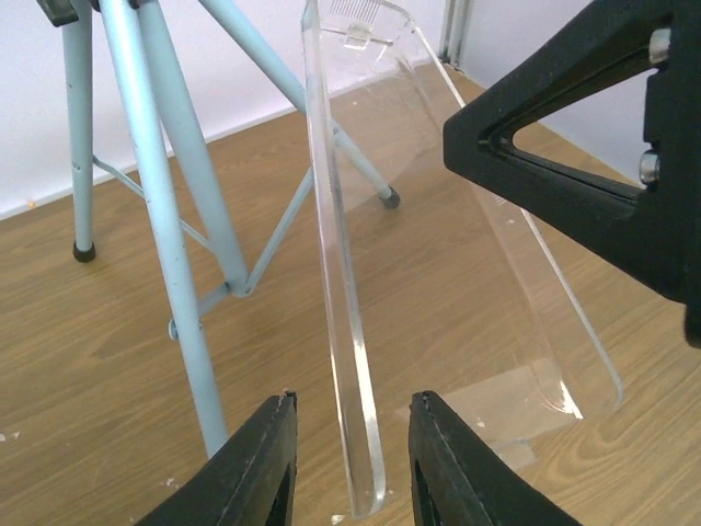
Prompt: depth of point (x=198, y=171)
Response: It's roughly 26.0 cm from the lens.

Prompt: depth of point (x=639, y=408)
Response: It's roughly 32.3 cm from the lens.

Prompt: depth of point (x=501, y=91)
Response: It's roughly 11.3 cm from the lens.

Prompt: depth of point (x=219, y=438)
Response: It's roughly 23.9 cm from the lens.

Prompt: depth of point (x=175, y=69)
Response: It's roughly 21.5 cm from the lens.

Prompt: depth of point (x=210, y=141)
Response: It's roughly 55.4 cm from the lens.

